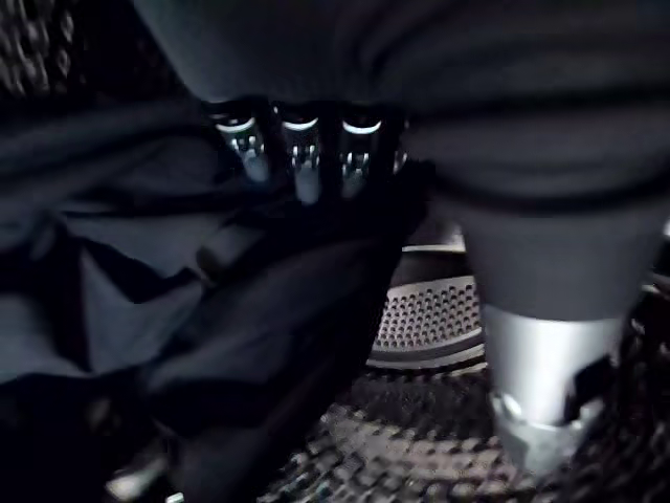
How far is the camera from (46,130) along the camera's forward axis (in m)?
0.10

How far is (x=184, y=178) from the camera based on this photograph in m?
0.13

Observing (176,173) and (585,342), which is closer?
(585,342)

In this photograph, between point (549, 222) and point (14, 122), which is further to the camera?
point (14, 122)

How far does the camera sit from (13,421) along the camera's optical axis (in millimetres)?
113

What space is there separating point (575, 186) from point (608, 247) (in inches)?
0.59

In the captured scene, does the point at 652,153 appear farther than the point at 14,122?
No

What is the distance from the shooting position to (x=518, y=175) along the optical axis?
0.275 feet

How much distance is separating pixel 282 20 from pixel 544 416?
0.405 ft

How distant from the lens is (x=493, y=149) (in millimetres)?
67

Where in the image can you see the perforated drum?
(439, 314)

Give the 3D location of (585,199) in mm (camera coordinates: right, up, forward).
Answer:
(51, 14, 69)

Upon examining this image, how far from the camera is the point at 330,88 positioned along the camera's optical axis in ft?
0.24

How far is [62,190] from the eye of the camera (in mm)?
126

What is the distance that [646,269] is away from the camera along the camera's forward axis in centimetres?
6.6

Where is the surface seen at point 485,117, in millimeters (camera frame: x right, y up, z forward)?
(27, 29, 62)

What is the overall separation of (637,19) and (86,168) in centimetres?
15.3

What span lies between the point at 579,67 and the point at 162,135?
0.414 feet
